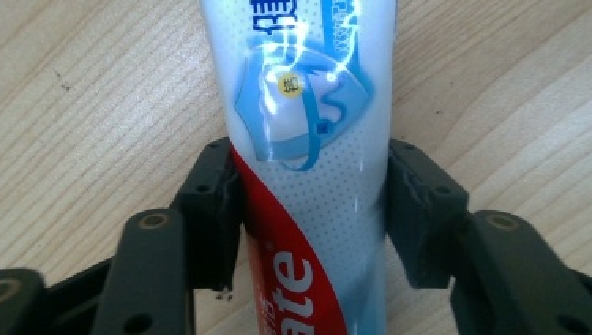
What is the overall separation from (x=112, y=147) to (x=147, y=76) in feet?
0.083

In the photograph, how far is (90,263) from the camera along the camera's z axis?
0.116 meters

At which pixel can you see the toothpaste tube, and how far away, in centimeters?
(308, 124), 7.8 centimeters

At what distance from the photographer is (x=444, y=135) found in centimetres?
10.4

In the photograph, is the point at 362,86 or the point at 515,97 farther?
the point at 515,97

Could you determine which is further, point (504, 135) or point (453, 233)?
point (504, 135)

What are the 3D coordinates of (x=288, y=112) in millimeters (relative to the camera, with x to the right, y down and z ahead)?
(-2, -12, 77)

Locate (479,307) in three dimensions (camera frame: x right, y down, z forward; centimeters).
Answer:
(3.4, 2.6, 6.4)

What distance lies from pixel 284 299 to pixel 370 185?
0.036 m

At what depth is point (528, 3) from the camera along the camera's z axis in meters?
0.094

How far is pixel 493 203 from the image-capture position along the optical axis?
0.110 metres

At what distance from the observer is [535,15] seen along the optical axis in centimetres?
9.5

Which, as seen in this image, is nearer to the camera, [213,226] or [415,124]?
[213,226]

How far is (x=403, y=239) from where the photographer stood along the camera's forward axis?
0.263ft

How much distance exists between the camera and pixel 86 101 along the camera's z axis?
10.1 centimetres

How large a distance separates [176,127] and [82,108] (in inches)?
1.13

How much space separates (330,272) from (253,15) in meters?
0.062

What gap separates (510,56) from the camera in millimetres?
98
